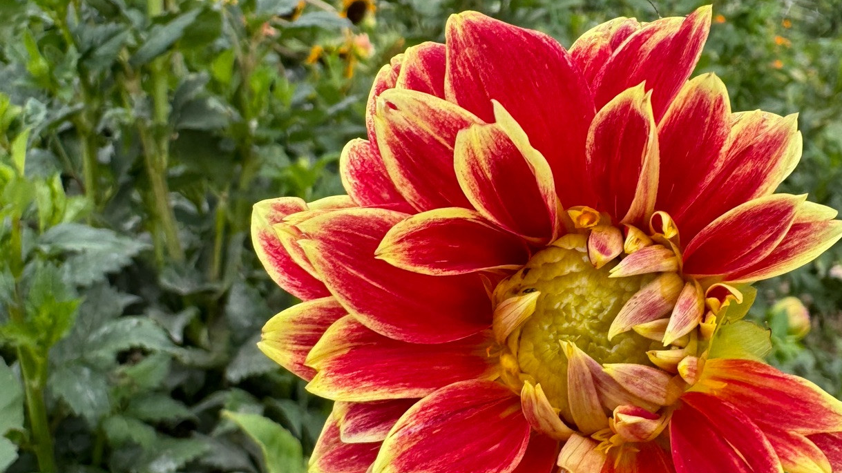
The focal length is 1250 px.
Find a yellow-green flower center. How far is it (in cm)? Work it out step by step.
Pixel: (572, 317)
Endpoints: (563, 417), (577, 248)
Apparent size = sqrt((577 - 563)^2 + (417 - 248)^2) = 170 px
Physical size ≈ 3.7 cm
Depth = focal length * physical size / apparent size = 1250 * 3.7 / 170 = 27.2 cm
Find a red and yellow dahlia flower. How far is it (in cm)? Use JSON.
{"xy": [562, 329], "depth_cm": 27.1}
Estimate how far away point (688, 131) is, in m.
0.264
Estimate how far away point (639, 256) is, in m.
0.262
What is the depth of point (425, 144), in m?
0.266
